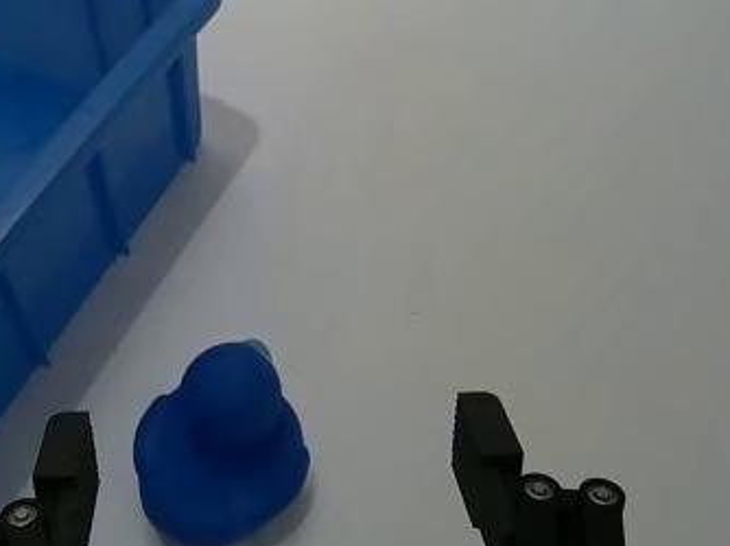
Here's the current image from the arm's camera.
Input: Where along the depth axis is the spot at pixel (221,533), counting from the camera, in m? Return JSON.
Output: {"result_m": 0.230}
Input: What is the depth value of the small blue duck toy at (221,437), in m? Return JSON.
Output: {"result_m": 0.218}
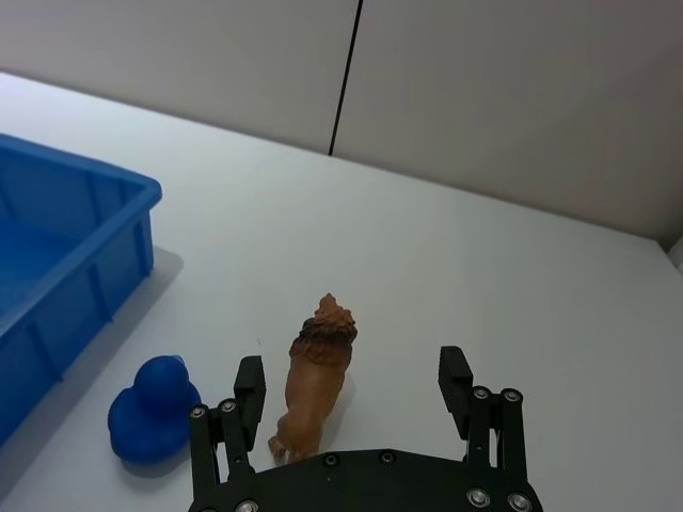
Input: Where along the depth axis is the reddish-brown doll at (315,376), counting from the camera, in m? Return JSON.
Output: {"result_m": 0.222}
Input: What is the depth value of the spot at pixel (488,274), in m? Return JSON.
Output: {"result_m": 0.408}
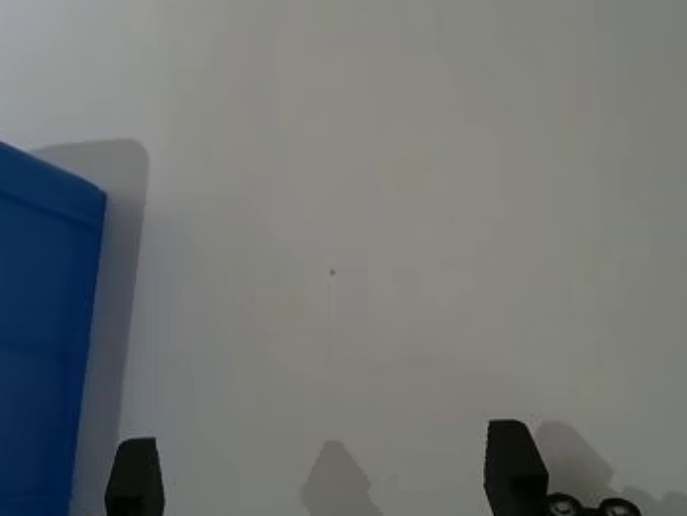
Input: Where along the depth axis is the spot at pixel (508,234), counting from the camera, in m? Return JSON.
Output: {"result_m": 0.217}
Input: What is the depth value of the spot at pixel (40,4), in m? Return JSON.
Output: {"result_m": 0.355}
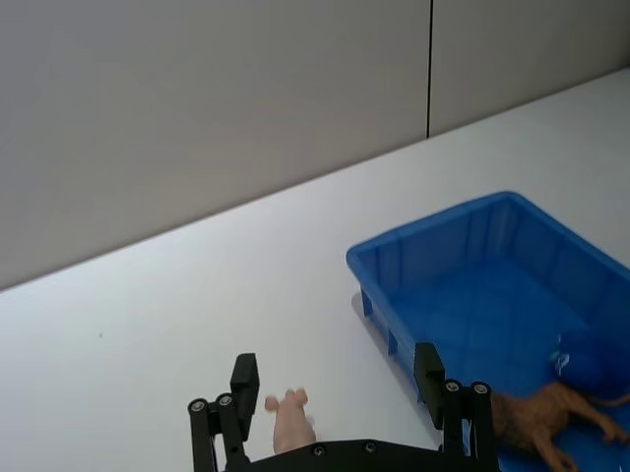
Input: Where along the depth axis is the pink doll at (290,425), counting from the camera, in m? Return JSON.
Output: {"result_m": 0.243}
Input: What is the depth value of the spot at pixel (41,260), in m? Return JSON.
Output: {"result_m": 0.466}
